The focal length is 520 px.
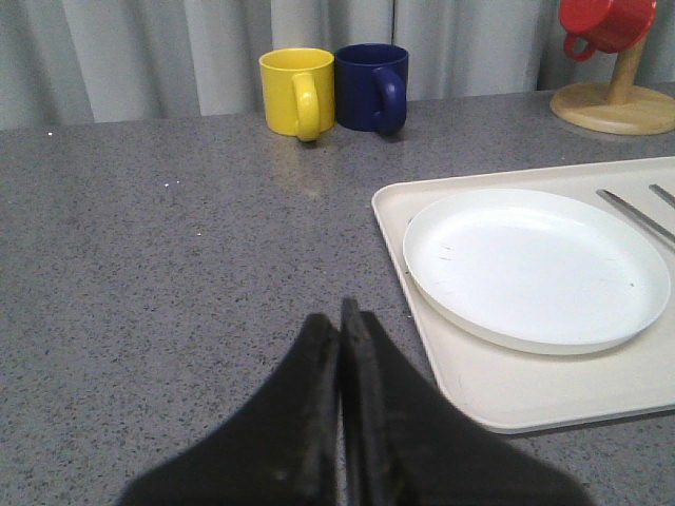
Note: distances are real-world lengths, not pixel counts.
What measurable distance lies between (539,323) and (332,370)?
28.9 centimetres

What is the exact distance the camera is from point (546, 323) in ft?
1.155

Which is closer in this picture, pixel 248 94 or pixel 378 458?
pixel 378 458

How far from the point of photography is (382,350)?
0.323ft

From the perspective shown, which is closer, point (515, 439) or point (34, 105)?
point (515, 439)

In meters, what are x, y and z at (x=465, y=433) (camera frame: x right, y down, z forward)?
(0.017, 0.028, 0.071)

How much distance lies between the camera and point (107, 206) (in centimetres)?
50.1

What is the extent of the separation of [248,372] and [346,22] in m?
0.486

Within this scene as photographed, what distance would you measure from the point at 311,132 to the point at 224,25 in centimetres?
18.3

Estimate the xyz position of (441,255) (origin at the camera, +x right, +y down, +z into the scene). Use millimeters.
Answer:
(83, 21, 417)

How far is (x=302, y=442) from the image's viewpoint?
6.8 centimetres

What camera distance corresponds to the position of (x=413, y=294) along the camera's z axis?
0.381 m

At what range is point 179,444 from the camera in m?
0.288

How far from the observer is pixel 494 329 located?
332 millimetres

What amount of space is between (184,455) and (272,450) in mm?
11

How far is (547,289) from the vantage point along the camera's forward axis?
380 millimetres

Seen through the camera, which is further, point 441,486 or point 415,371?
point 415,371

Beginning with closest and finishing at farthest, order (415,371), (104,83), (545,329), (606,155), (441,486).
(441,486) < (415,371) < (545,329) < (606,155) < (104,83)

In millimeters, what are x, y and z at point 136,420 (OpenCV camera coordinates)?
(-117, 110, 302)

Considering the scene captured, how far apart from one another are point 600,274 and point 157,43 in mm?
564

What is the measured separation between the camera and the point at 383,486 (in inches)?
2.72

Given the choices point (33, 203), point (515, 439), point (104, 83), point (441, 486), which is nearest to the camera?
point (441, 486)

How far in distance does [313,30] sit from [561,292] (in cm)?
44.2
